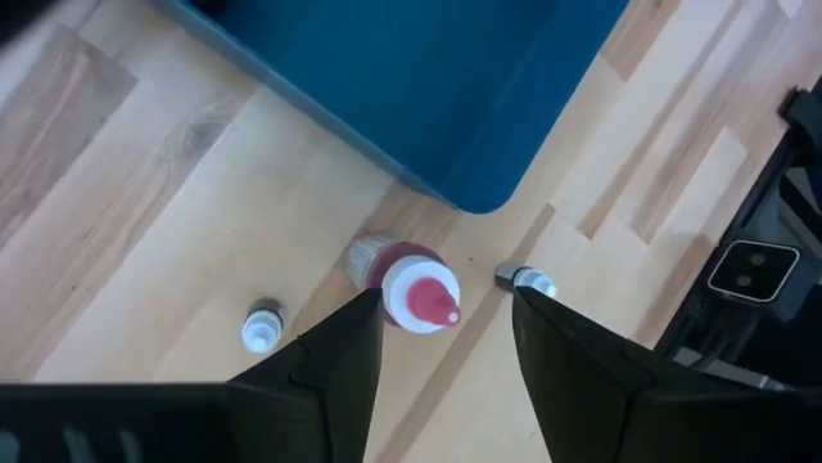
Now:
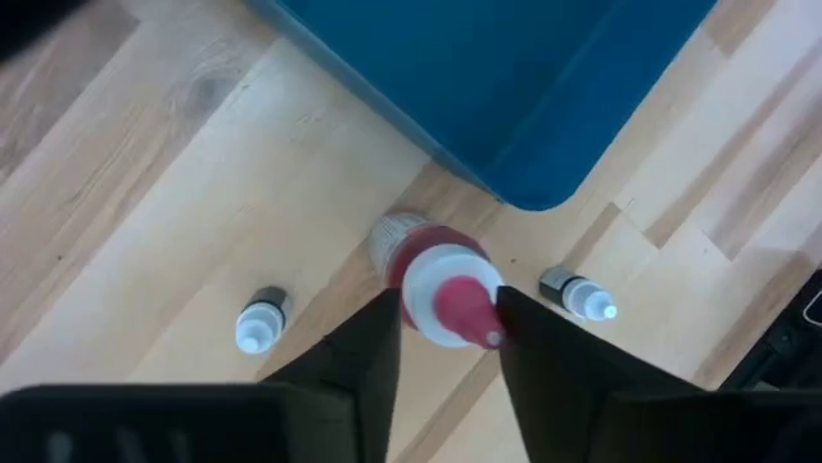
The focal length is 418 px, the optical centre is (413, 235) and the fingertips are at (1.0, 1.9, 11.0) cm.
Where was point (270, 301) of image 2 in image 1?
[269, 309]
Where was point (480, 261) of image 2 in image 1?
[439, 266]
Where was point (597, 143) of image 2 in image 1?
[527, 152]
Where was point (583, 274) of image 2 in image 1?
[529, 264]
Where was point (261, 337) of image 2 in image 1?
[267, 337]
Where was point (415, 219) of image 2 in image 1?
[381, 240]
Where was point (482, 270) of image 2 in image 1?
[441, 273]
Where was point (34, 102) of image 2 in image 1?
[47, 153]
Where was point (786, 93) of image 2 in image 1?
[674, 107]
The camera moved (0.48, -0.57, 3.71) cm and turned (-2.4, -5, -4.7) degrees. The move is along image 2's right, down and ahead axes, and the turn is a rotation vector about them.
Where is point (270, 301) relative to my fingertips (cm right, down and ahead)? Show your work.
Same point in image 1: (269, 309)
Lens distortion: small
Corrected for the turn = (269, 309) rotated by (2.4, 5, 4.7) degrees = (305, 279)
Disparity in x = 305 - 270 = 35 px
Pixels from centre = 305 - 413 = -108 px
Depth = (focal length · move right - pixels from centre · move ahead) / disparity = (418 · 0.48 - (-108) · 3.71) / 35 = (200.64 - (-400.68)) / 35 = 601.32 / 35 = 17.2 cm
Right of the camera = (x - centre x) · depth / focal length = (270 - 413) · 17.2 / 418 = -5.9 cm
Down from the camera = (y - centre y) · depth / focal length = (301 - 235) · 17.2 / 418 = 2.7 cm
Offset = (right, down, depth) - fingertips = (-5.9, 2.7, 17.2) - (1.0, 1.9, 11.0) = (-6.9, 0.8, 6.2) cm
Would the fingertips close on that exact spot? no
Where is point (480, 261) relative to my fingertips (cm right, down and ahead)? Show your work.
Same point in image 1: (439, 266)
Lens distortion: small
Corrected for the turn = (439, 266) rotated by (2.4, 5, 4.7) degrees = (474, 252)
Disparity in y = 252 - 261 = -9 px, too small to triangulate
Depth ≈ 11.5 cm
Right of the camera = (x - centre x) · depth / focal length = (480 - 413) · 11.5 / 418 = 1.8 cm
Down from the camera = (y - centre y) · depth / focal length = (261 - 235) · 11.5 / 418 = 0.7 cm
Offset = (right, down, depth) - fingertips = (1.8, 0.7, 11.5) - (1.0, 1.9, 11.0) = (0.8, -1.2, 0.5) cm
Would the fingertips close on that exact spot? maybe
